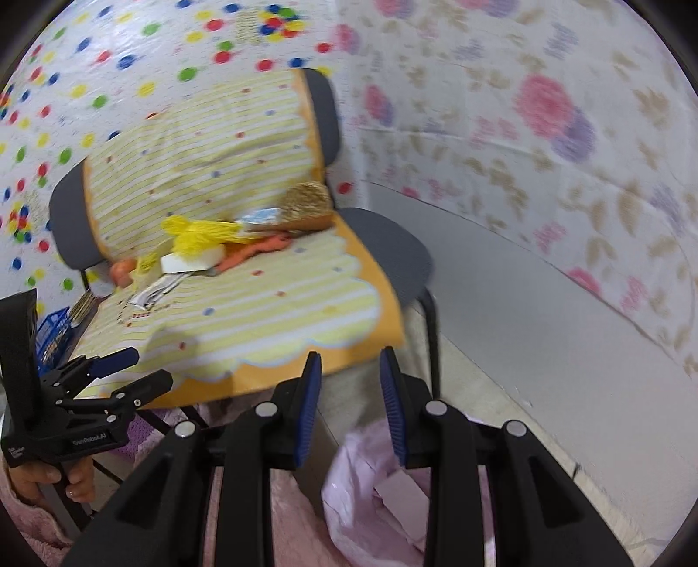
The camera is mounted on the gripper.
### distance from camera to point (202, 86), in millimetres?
479 mm

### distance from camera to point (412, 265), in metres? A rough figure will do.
0.33 m

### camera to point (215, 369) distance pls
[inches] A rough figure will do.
10 in

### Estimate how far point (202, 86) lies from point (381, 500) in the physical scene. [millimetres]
1083 mm

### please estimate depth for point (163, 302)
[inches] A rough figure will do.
14 in

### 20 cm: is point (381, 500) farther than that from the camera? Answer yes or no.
yes

